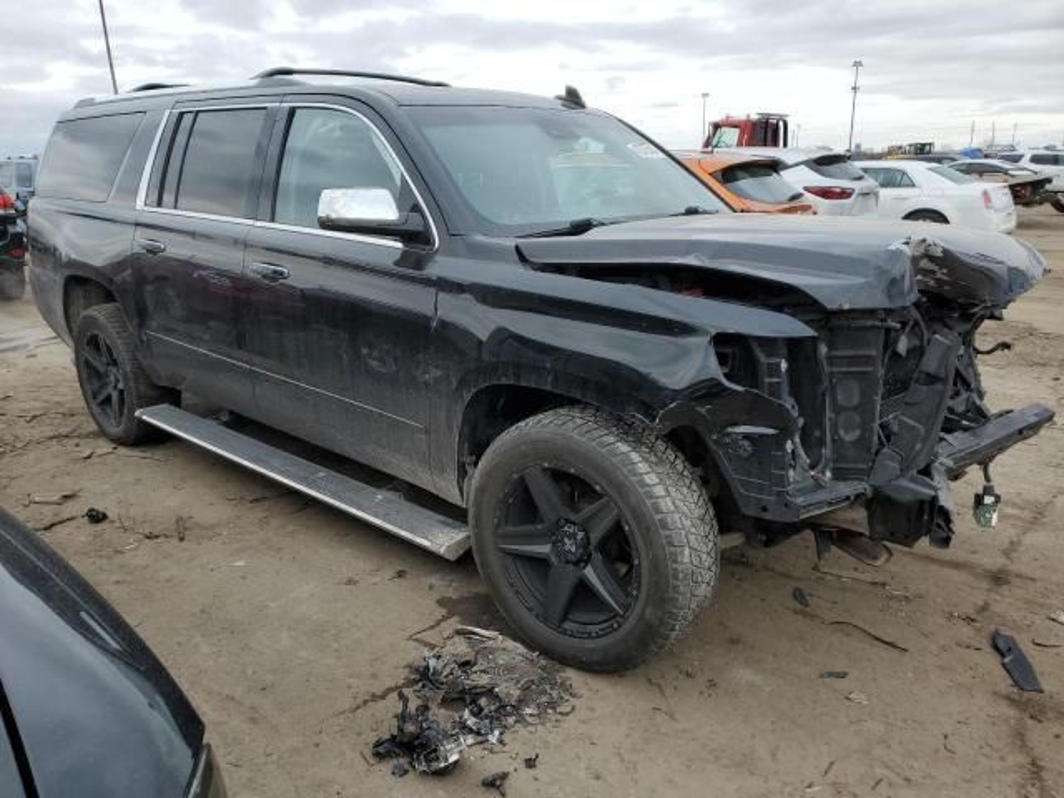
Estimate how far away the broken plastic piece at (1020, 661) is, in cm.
325.6
